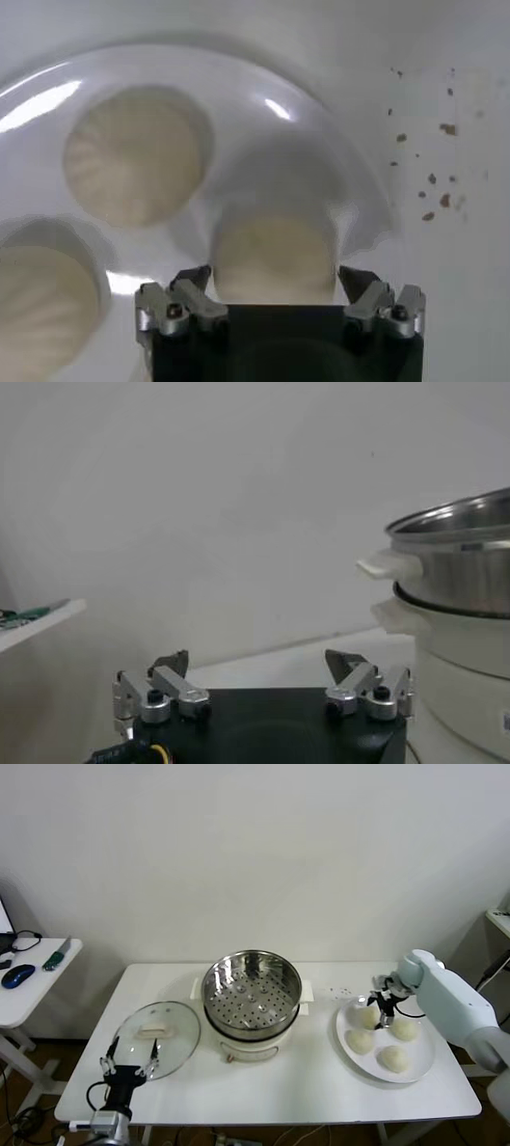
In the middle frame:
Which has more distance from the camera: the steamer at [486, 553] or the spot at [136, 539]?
That would be the spot at [136, 539].
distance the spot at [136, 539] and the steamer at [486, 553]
Roughly 23.3 inches in a straight line.
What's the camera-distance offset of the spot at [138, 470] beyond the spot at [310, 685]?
Close to 4.6 inches.
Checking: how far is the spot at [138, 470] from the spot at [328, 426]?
Estimated: 14.5 inches.
